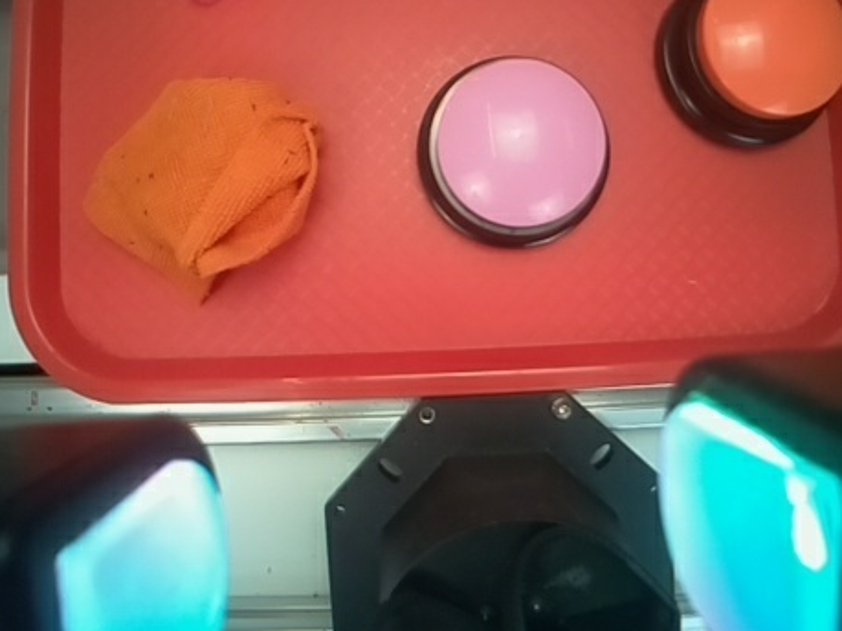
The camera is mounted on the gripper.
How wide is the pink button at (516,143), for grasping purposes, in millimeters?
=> About 80mm.
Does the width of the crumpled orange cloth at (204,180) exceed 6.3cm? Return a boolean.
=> True
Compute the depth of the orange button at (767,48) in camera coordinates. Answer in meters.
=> About 0.256m.
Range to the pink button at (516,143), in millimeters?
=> About 255mm.
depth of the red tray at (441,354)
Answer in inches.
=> About 11.0in.
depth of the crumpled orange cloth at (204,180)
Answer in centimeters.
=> About 25.2cm.
